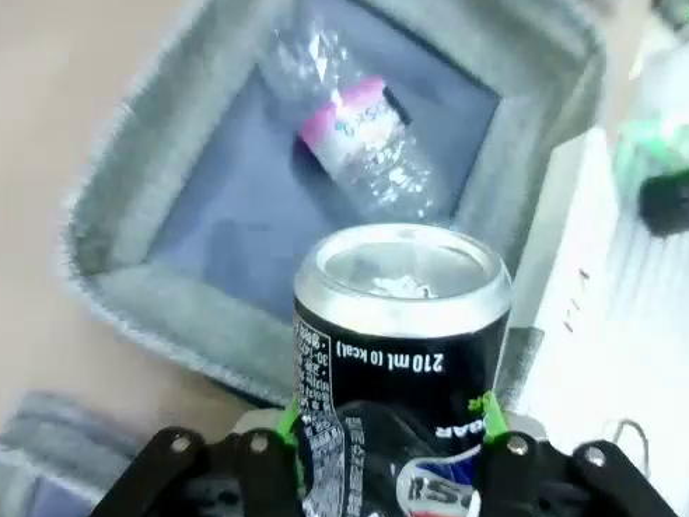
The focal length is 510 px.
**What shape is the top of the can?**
The top of the can is round.

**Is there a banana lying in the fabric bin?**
No, there isn't.

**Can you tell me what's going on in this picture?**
A gripper with green-tipped fingers is holding a black and silver drink can near a grey fabric bin that has a clear plastic bottle lying in it.

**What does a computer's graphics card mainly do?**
It renders images for display.

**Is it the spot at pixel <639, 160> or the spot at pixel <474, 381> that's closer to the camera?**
spot at pixel <474, 381>

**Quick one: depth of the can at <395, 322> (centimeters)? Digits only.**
10.4

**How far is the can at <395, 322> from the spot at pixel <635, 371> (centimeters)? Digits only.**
56.5

